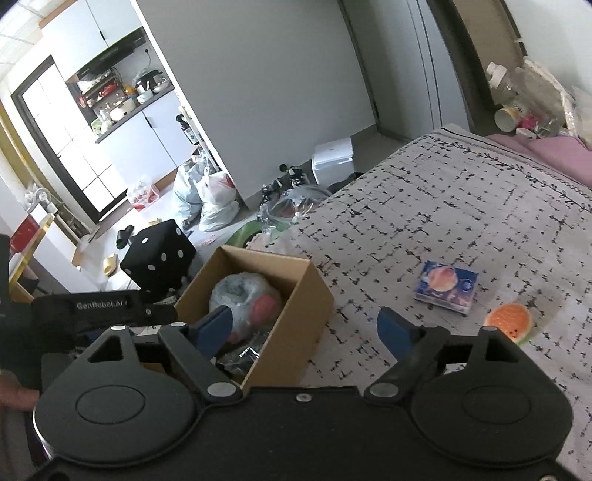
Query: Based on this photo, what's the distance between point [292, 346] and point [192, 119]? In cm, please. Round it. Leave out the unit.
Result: 133
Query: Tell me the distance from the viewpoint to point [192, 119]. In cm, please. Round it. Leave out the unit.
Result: 122
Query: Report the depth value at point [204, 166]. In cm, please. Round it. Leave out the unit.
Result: 142
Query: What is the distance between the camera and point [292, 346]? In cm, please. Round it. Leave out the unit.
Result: 27
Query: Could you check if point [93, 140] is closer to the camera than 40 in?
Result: No.
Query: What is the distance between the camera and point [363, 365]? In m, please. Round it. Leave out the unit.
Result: 0.28
